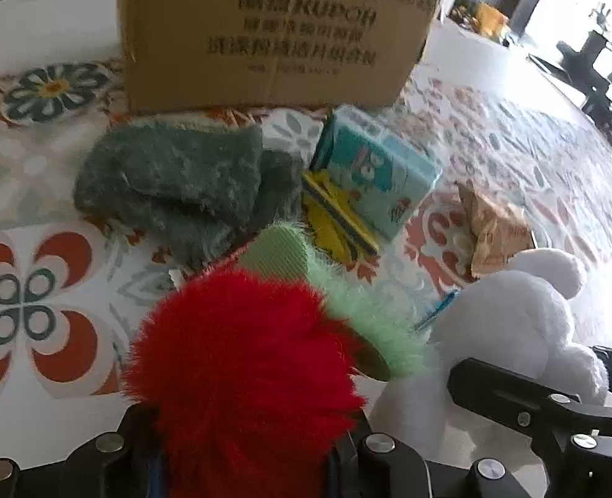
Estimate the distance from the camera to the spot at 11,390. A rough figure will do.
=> 122 mm
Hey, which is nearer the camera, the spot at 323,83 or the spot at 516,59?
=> the spot at 323,83
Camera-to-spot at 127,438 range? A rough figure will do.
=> 70 mm
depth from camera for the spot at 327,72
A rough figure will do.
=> 272 mm
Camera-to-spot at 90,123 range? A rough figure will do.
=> 227 mm
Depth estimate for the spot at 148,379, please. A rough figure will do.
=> 79 mm
